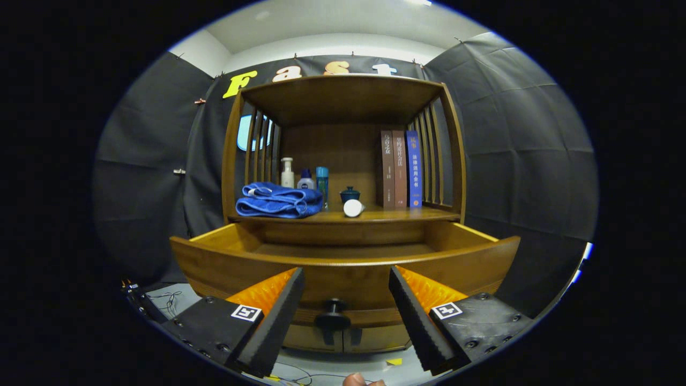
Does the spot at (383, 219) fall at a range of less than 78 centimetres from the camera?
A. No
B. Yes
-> B. Yes
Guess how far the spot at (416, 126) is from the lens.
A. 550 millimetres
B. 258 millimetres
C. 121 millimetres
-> A. 550 millimetres
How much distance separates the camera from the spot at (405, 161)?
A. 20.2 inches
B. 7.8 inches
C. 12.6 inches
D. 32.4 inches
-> A. 20.2 inches
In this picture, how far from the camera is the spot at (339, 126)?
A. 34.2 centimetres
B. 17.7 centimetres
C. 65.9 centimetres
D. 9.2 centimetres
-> C. 65.9 centimetres
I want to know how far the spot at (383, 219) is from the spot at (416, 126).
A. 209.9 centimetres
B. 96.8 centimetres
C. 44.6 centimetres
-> C. 44.6 centimetres
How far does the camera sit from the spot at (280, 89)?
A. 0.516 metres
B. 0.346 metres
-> B. 0.346 metres
